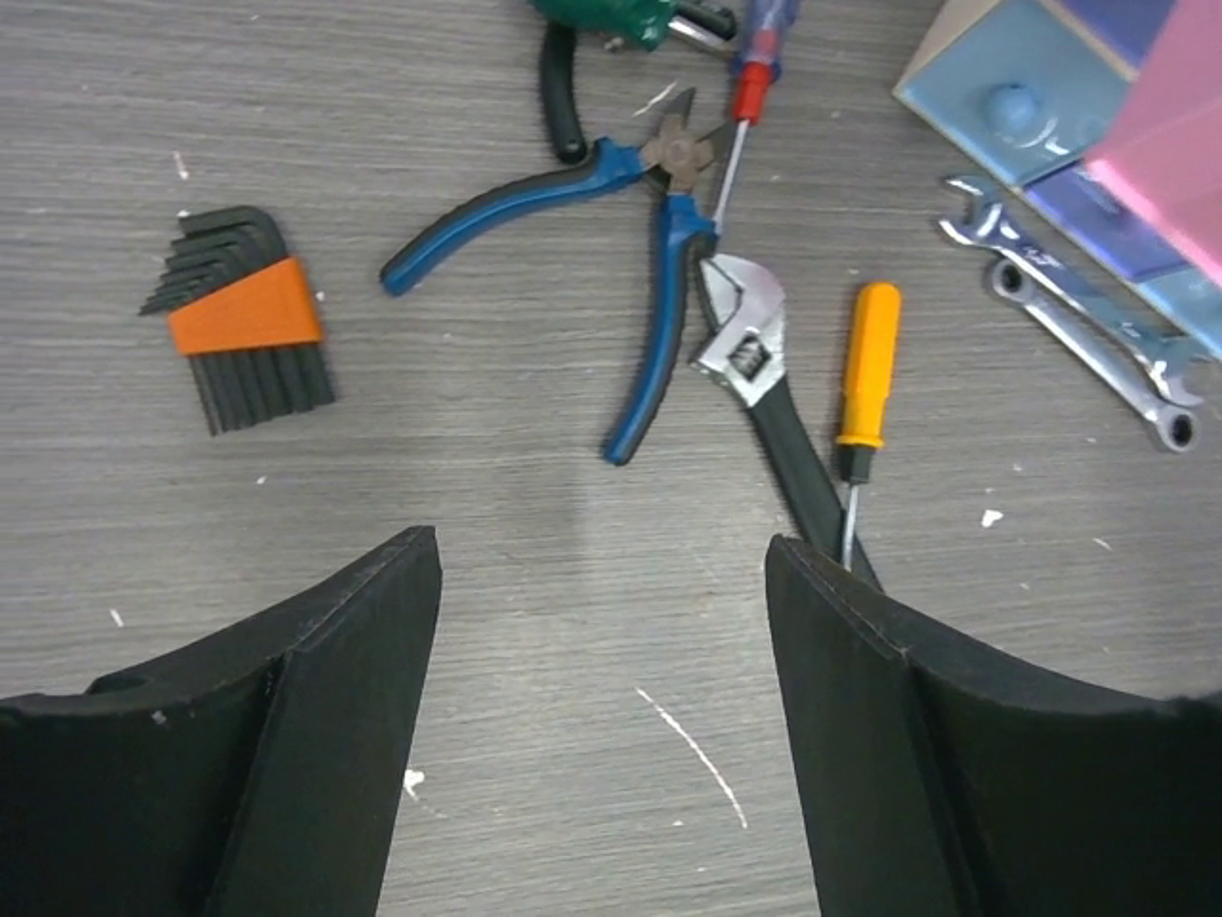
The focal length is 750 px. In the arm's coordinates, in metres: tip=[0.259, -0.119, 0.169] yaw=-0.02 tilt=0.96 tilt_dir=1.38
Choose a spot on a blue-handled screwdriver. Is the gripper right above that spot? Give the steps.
Blue-handled screwdriver: pixel (749, 62)
Where the gripper would land: (512, 523)
Gap right in the image ≈ 0.091 m
Gap up in the image ≈ 0.190 m
Image right, in the arm's axes = (cos(yaw), sin(yaw)) = (cos(-0.02), sin(-0.02)) = (1.000, -0.020)
Image up, in the arm's axes = (-sin(yaw), cos(yaw)) = (0.020, 1.000)
Move = gap right × image right + gap up × image up = 0.091 × (1.000, -0.020) + 0.190 × (0.020, 1.000) = (0.095, 0.188) m
Target = tip + move = (0.259, -0.119) + (0.095, 0.188) = (0.354, 0.069) m
Length of the move = √(0.095² + 0.188²) = 0.211 m
Lined up (within 0.02 m)? 0.211 ≥ 0.02, so no
